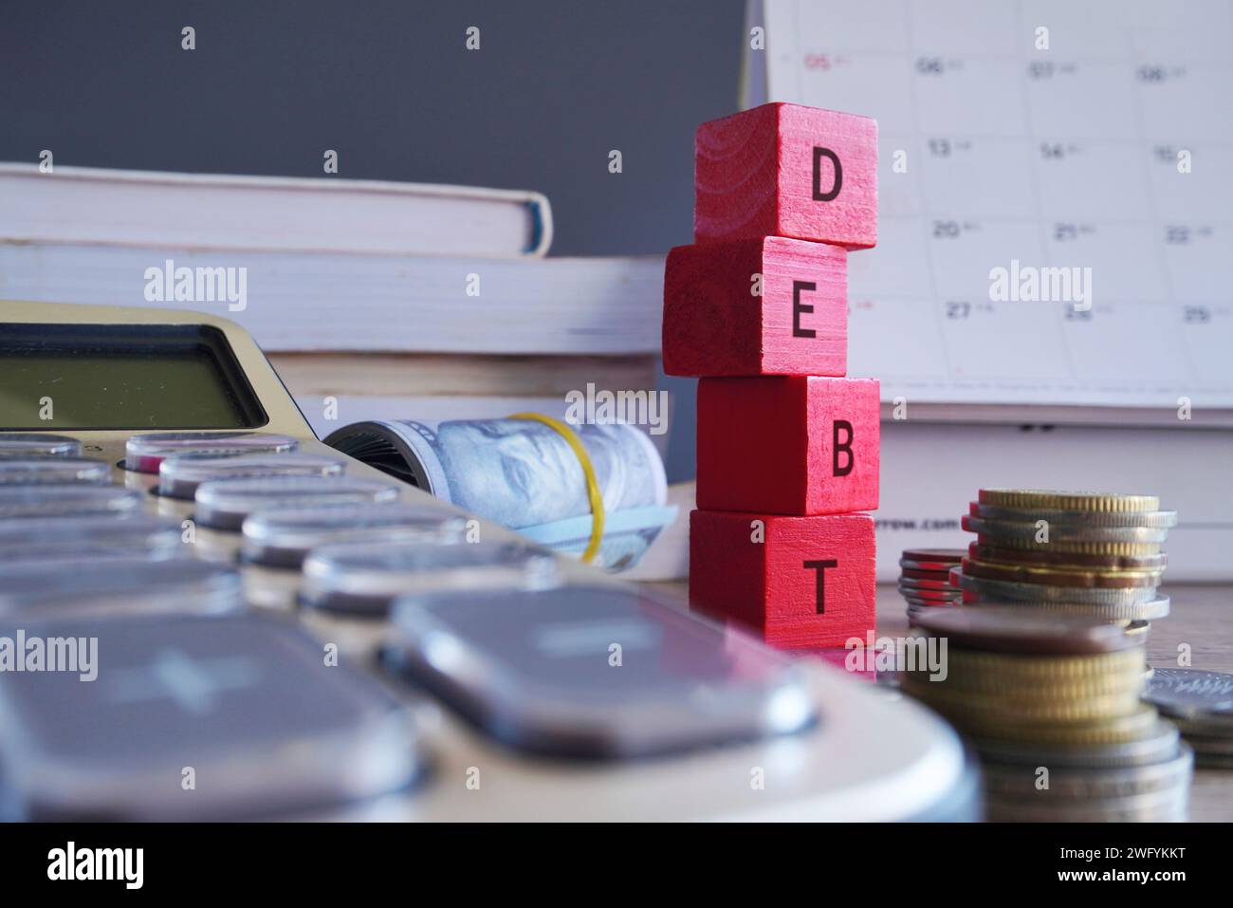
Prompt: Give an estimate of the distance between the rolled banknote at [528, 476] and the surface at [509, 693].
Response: 16.7 cm.

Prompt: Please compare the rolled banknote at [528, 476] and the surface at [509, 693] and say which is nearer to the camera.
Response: The surface at [509, 693].

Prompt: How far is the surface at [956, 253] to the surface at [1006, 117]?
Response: 3.5 cm.

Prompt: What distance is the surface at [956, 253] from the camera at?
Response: 35.5 cm.

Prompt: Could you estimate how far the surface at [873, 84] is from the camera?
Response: 36.3 cm.

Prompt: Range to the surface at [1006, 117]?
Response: 36.7 cm.

